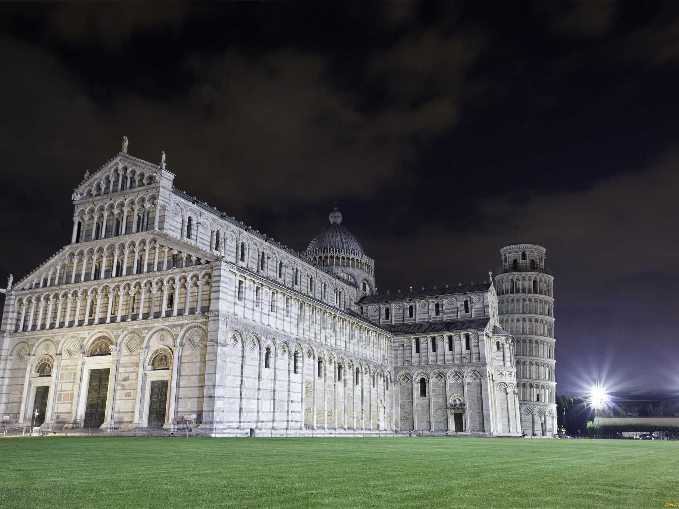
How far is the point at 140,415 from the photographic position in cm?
4334

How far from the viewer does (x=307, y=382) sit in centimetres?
5446

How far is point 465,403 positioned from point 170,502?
65852 millimetres

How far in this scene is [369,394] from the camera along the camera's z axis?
68.0m

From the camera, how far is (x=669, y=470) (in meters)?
15.3

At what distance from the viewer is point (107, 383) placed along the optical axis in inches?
1815

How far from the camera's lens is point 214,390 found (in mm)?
40540

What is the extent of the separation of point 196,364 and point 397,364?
1532 inches

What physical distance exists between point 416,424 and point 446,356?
387 inches

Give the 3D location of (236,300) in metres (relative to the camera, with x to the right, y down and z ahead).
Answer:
(-8.42, 3.76, 44.54)

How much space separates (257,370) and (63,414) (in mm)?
17231

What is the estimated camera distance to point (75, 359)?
157 feet

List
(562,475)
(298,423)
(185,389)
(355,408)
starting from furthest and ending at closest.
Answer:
(355,408)
(298,423)
(185,389)
(562,475)

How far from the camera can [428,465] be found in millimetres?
15409

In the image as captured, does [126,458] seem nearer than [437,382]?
Yes

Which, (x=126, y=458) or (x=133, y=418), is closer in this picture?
(x=126, y=458)

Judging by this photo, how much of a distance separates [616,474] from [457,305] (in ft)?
216

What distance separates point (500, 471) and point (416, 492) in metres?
4.77

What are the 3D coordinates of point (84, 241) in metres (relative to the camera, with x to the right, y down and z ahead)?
(-24.13, -1.25, 51.55)

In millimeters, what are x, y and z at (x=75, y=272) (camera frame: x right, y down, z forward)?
(-24613, 1652, 50856)

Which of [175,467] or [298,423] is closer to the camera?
[175,467]

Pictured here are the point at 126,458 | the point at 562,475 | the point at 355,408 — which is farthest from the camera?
the point at 355,408

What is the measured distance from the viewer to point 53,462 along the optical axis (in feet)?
49.2
